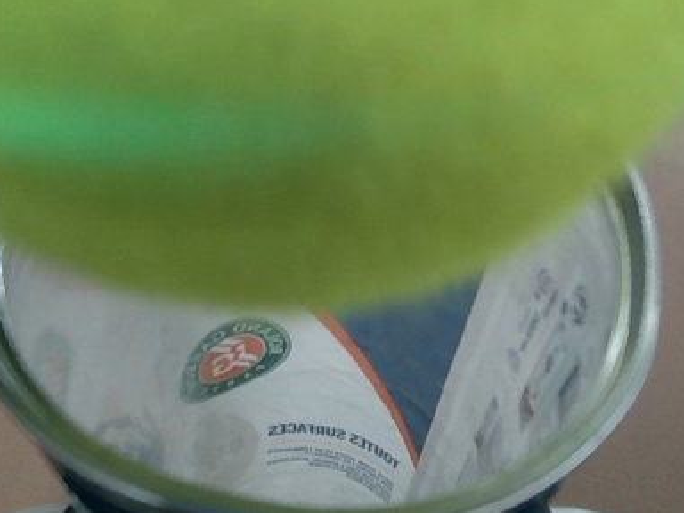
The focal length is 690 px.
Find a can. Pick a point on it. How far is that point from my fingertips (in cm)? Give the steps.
Where the fingertips would meet: pixel (320, 486), depth ≈ 16.4 cm
Can: pixel (293, 476), depth ≈ 17.8 cm
Forward = object depth − fingertip depth = 17.8 − 16.4 = 1.4 cm
Right of the fingertips ≈ -0.8 cm
Down from the fingertips ≈ 0.3 cm
Distance = √(forward² + right² + down²) = √(1.4² + (-0.8)² + 0.3²) = 1.6 cm
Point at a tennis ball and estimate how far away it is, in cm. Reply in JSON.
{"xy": [237, 47], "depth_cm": 7.5}
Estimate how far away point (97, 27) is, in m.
0.075
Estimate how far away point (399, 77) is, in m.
0.079
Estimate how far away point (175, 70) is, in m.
0.076
